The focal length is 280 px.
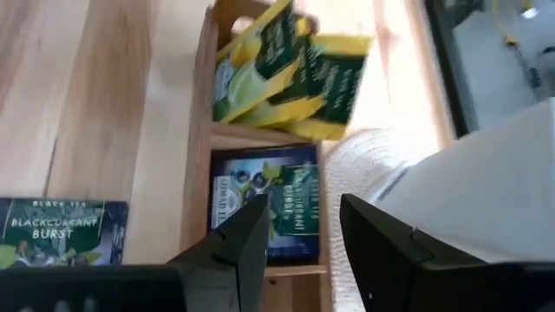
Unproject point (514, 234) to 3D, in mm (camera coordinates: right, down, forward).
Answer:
(89, 30, 106)

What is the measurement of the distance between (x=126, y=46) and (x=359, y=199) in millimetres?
195

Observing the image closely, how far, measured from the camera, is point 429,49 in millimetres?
356

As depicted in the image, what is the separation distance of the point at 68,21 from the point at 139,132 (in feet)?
0.298

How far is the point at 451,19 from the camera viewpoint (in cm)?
36.5

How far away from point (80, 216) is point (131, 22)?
5.57 inches

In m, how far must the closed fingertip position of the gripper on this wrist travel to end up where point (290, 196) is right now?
0.049

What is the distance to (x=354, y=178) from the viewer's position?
235 millimetres

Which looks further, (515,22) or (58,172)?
(515,22)

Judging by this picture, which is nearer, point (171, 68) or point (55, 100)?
point (55, 100)

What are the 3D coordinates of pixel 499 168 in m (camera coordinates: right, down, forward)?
(0.099, 0.005, 0.127)

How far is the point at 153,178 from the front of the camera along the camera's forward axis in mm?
179

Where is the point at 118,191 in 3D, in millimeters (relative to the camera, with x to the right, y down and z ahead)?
(-100, 21, 169)

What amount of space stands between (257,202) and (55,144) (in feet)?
0.474

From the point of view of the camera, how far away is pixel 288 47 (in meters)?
0.151

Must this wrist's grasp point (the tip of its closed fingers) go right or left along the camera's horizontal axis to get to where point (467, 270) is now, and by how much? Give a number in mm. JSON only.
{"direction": "right", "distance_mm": 19}

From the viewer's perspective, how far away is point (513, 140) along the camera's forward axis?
5.01 inches

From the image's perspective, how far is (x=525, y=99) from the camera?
2.190 m

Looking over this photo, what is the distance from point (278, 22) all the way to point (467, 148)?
128mm

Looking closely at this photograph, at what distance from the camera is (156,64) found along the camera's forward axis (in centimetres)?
20.4

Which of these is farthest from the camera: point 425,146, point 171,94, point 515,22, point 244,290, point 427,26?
point 515,22

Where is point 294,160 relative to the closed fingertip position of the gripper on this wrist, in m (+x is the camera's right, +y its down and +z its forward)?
(-0.004, -0.016, 0.054)

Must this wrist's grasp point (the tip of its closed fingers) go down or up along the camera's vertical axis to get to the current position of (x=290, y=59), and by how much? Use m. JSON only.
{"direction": "up", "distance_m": 0.071}

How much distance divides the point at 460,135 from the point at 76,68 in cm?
36.0

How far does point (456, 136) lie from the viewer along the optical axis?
0.313 meters

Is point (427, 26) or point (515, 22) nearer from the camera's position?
point (427, 26)

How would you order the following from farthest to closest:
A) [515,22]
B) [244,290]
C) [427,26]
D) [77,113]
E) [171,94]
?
[515,22] → [427,26] → [171,94] → [77,113] → [244,290]
